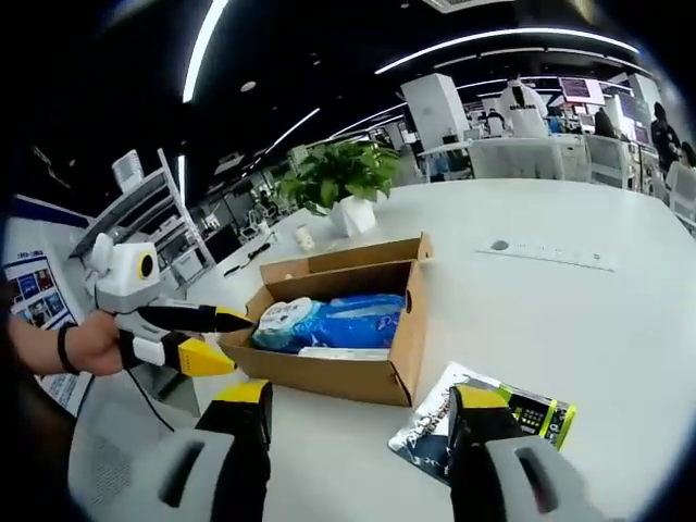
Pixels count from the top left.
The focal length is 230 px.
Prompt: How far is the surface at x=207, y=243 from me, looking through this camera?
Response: roughly 2.2 m

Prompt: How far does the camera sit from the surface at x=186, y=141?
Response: roughly 2.7 m

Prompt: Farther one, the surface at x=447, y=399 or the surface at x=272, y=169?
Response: the surface at x=272, y=169

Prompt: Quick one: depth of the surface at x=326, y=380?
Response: roughly 0.2 m

